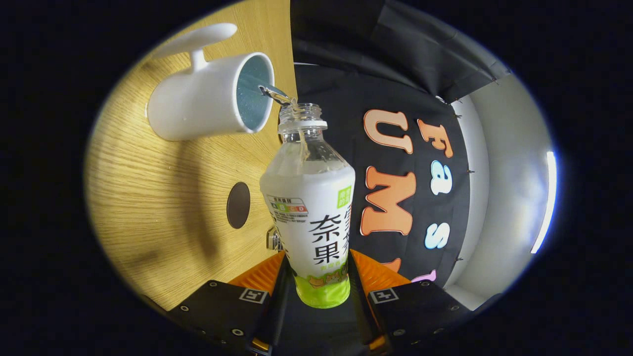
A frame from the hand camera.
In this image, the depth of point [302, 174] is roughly eight centimetres.
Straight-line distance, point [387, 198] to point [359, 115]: forty-nine centimetres.
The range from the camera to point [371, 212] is sixty-eight centimetres.
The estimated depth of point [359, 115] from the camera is seventy-five centimetres.
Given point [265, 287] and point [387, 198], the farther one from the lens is point [387, 198].
